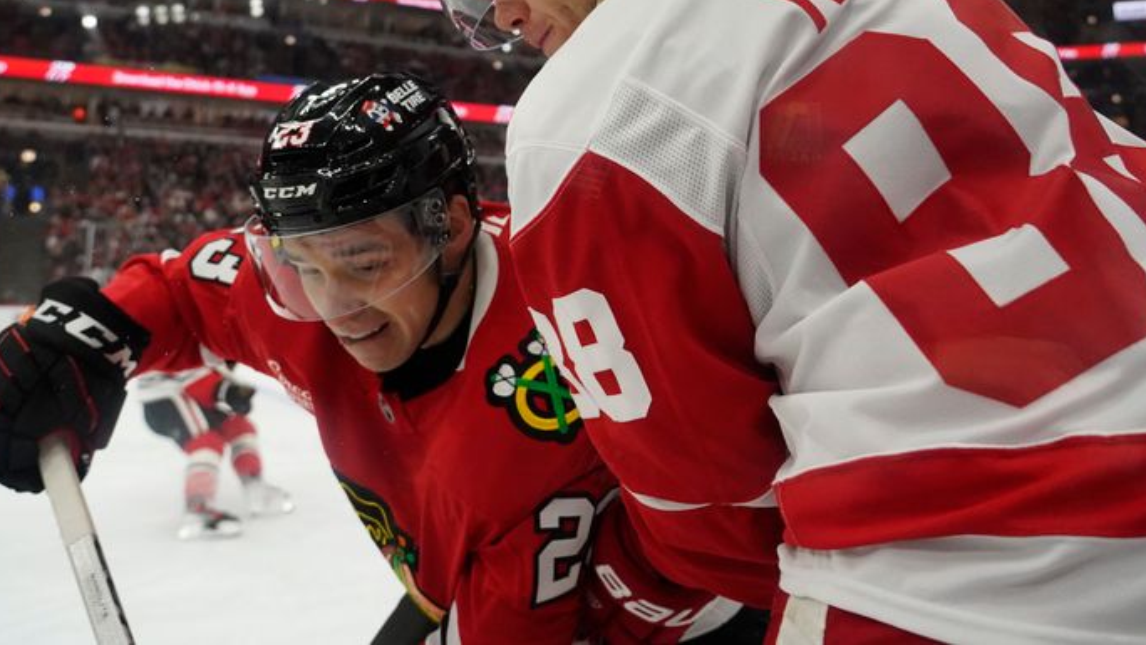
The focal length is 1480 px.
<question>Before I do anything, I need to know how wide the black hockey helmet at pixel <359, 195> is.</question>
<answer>Best guess: 0.7 feet.</answer>
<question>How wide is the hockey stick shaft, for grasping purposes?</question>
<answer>Around 0.1 feet, I'd say.</answer>
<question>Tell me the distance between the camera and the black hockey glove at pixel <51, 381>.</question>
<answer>The camera is 5.0 feet from the black hockey glove at pixel <51, 381>.</answer>
